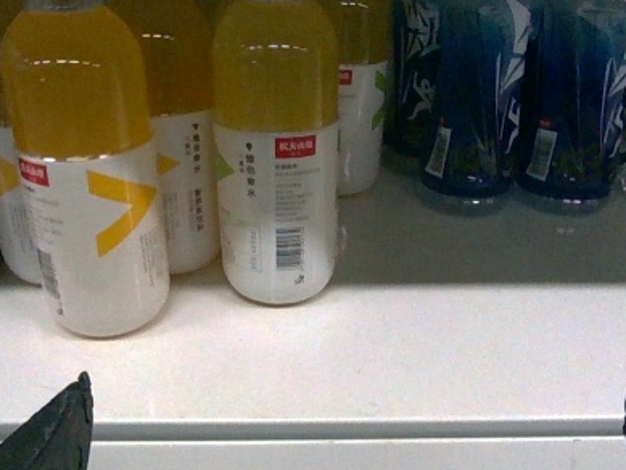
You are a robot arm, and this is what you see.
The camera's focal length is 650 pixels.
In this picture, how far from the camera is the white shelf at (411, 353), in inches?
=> 12.8 in
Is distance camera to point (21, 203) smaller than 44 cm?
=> Yes
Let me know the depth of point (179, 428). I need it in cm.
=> 28.2 cm
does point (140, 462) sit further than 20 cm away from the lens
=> Yes
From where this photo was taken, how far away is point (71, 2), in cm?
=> 26.7 cm
